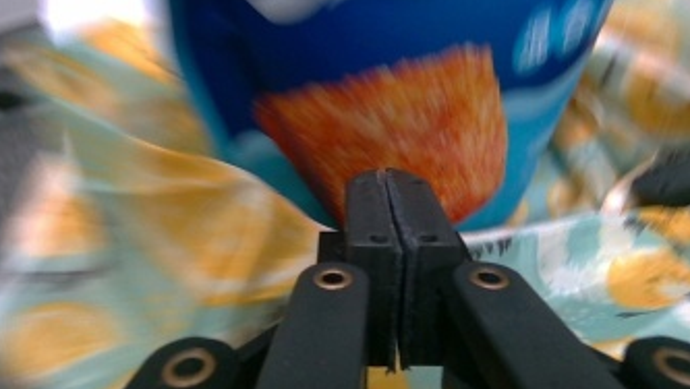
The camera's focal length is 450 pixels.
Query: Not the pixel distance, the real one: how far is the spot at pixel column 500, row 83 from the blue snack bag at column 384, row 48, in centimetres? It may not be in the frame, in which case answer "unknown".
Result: 4.1
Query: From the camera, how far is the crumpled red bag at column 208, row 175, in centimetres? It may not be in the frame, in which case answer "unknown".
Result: unknown
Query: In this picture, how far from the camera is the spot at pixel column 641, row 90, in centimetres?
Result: 19.7
